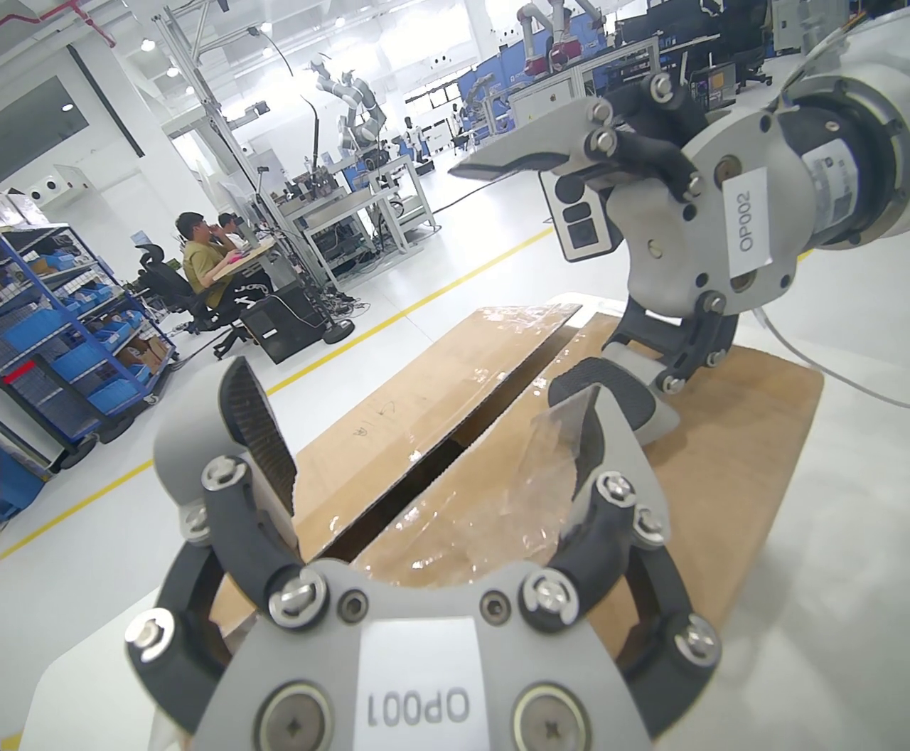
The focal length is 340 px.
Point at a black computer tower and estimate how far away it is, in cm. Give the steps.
Location: (282, 321)
Edges: (259, 341), (312, 303)
Size in pixels = √((312 - 259)² + (341 - 303)²) = 65 px
Actual size ≈ 48.8 cm
Depth = focal length × actual size / size in pixels = 340 × 48.8 / 65 = 255.3 cm
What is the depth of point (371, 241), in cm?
397.8
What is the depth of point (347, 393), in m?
1.91
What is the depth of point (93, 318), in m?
2.91
